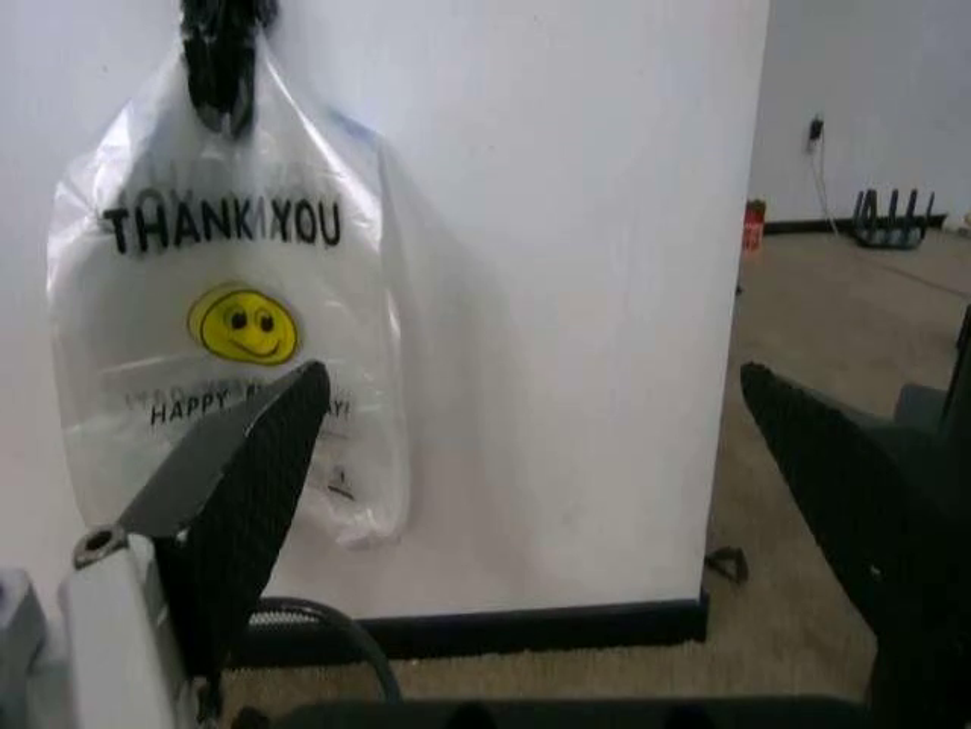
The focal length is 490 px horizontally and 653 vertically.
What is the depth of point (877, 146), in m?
2.477
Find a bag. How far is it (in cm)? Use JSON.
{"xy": [228, 304], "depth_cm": 49.7}
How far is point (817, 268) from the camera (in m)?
2.151
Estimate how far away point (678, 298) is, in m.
0.533
